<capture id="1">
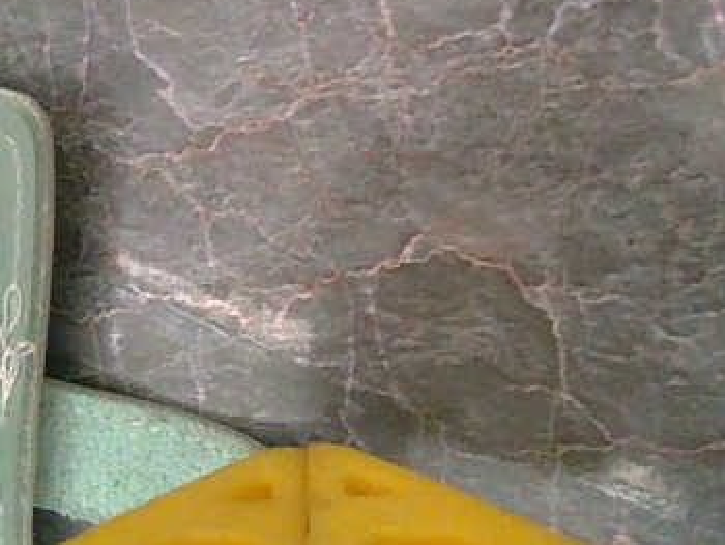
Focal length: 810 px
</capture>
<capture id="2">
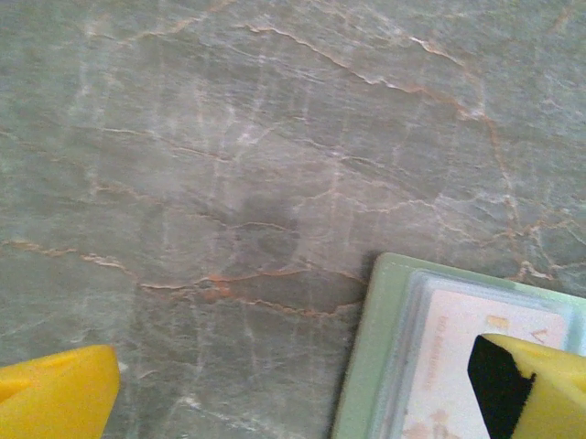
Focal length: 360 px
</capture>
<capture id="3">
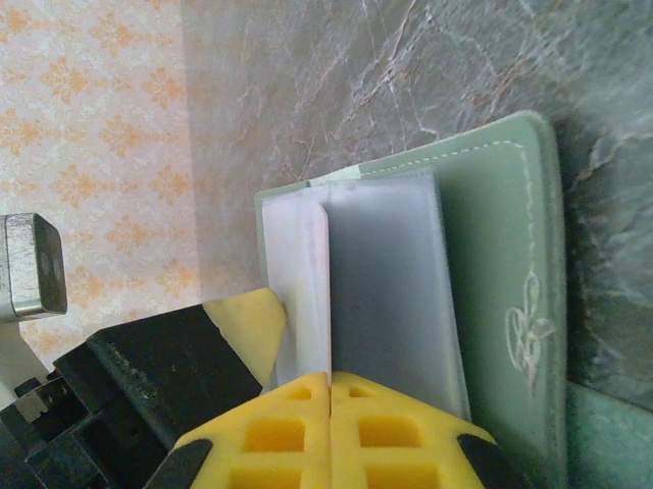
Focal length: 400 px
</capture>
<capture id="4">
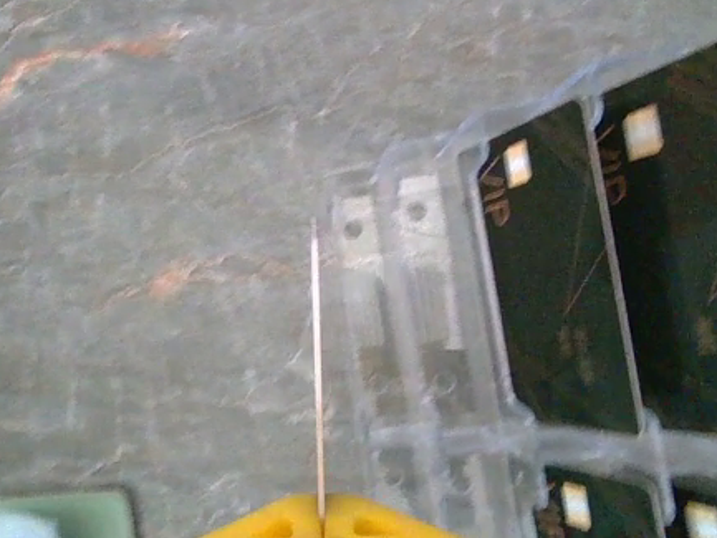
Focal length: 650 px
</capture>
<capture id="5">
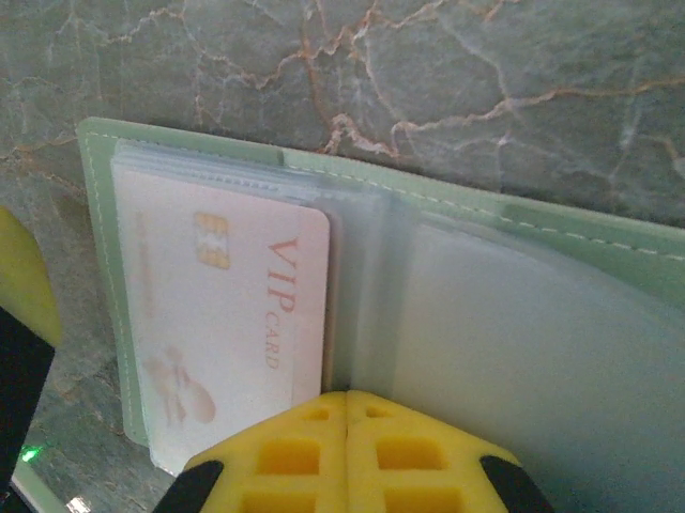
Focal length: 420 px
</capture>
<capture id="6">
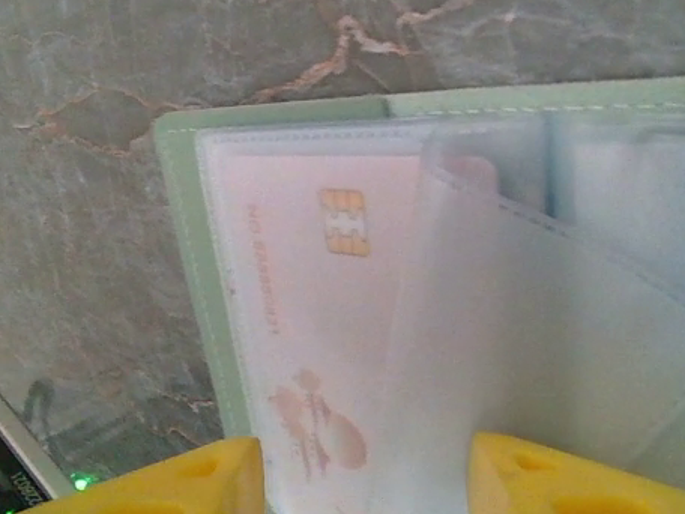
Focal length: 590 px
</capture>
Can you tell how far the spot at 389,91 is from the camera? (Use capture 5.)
I'd say 72 millimeters.
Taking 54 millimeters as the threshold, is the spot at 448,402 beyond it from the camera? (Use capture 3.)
Yes.
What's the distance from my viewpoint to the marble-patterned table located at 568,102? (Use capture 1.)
87 millimeters, roughly.
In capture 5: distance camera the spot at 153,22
Close to 95 millimeters.
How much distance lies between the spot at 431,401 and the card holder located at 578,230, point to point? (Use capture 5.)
Close to 43 millimeters.
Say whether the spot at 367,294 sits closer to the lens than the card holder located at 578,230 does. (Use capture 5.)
No.
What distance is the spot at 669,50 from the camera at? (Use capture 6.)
About 67 millimeters from the camera.
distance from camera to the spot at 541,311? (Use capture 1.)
96 millimeters or so.
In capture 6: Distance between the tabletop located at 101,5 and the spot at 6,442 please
Around 297 millimeters, point to point.
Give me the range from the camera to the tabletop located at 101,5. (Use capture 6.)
141 millimeters.
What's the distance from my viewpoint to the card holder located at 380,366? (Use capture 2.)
I'd estimate 139 millimeters.
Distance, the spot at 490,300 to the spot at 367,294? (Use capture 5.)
Estimated: 24 millimeters.
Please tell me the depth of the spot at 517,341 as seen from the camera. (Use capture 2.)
It's about 84 millimeters away.
